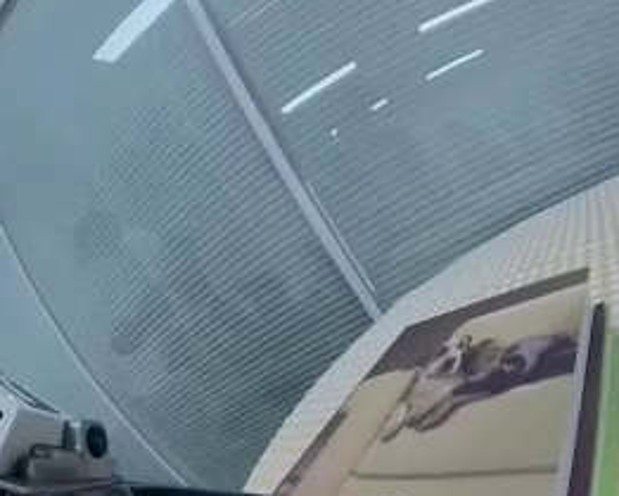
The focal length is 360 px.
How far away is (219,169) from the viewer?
0.99 metres

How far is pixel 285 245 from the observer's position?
0.96m

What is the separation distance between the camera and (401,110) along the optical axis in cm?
80.7

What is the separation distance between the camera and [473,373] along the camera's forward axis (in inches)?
5.11

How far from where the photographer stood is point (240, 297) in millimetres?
1036

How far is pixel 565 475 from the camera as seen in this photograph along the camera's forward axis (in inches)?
2.77

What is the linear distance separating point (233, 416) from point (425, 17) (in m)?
1.21

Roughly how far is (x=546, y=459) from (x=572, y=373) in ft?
0.11

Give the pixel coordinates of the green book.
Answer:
(610,407)

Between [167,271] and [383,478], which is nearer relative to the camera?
[383,478]

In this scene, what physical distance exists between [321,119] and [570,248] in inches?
25.59

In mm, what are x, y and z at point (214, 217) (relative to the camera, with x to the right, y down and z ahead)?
(-245, -81, 1016)

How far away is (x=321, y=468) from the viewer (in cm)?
14.8

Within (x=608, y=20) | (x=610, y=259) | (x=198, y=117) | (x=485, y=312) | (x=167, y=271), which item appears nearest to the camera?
(x=485, y=312)

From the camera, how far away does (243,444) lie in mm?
1163

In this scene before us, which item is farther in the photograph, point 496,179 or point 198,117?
point 198,117

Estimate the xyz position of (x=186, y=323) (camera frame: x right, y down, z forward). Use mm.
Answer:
(-370, 209, 1121)

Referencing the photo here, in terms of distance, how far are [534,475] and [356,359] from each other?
0.43 meters
